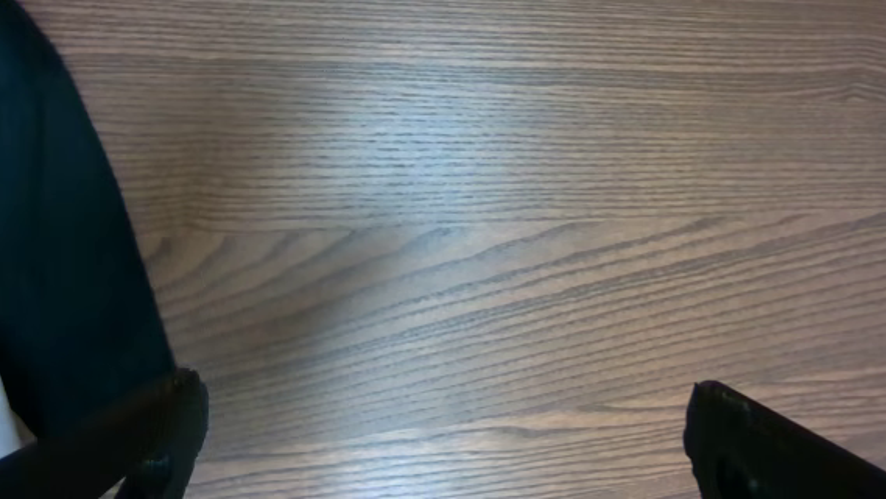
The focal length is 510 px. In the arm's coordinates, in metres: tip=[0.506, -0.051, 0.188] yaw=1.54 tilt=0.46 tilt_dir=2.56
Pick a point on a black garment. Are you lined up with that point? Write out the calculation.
Black garment: pixel (59, 311)
Spot straight below the gripper: (361, 257)
Offset right in the image ≈ -0.142 m
Offset up in the image ≈ -0.021 m
Image right, in the arm's axes = (cos(yaw), sin(yaw)) = (cos(1.54), sin(1.54)) = (0.031, 1.000)
Image up, in the arm's axes = (-sin(yaw), cos(yaw)) = (-1.000, 0.031)
Move = offset right * image right + offset up * image up = -0.142 * (0.031, 1.000) + (-0.021) * (-1.000, 0.031) = (0.017, -0.143) m
New position = tip + move = (0.506, -0.051) + (0.017, -0.143) = (0.523, -0.194) m
Length of the move = sqrt(0.017^2 + (-0.143)^2) = 0.144 m
Lined up (within 0.02 m)? 0.144 >= 0.02, so no
